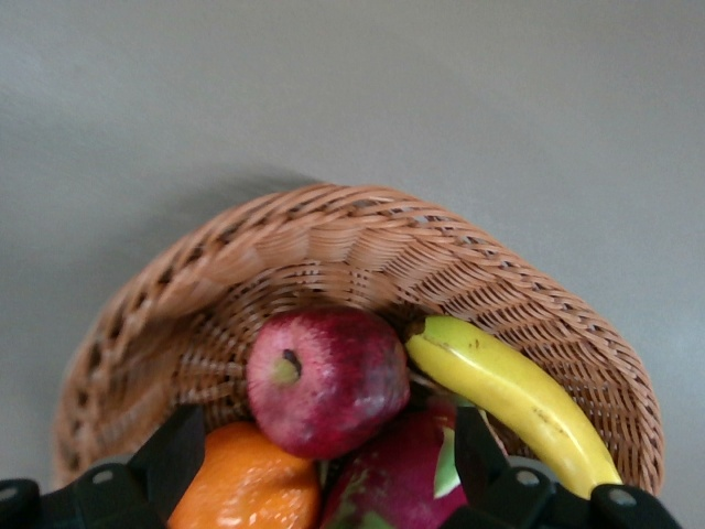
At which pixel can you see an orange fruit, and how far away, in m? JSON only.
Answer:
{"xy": [247, 485], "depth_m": 0.187}

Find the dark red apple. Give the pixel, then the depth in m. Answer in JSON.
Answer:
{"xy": [324, 380], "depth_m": 0.178}

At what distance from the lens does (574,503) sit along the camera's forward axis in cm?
10.2

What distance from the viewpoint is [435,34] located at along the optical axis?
0.807 ft

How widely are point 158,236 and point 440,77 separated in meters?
0.183

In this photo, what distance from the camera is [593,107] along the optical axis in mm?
284

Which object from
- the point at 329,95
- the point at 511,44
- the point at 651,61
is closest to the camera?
the point at 329,95

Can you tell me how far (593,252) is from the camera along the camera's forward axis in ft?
0.993

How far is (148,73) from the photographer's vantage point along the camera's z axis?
0.209 metres

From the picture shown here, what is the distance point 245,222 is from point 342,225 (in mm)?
41

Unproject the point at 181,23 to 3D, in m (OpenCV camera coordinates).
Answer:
(-0.087, -0.122, 0.210)

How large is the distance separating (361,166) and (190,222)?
0.099 m

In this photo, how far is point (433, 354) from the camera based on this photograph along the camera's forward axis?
0.225 m

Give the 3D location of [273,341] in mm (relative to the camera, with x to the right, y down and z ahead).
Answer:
(-37, 32, 192)

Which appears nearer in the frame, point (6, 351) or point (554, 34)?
point (6, 351)

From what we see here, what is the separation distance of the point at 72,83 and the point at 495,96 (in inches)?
9.07

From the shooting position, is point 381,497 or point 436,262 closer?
point 381,497

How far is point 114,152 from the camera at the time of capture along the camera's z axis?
21.1 centimetres

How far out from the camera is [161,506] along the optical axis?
0.389ft
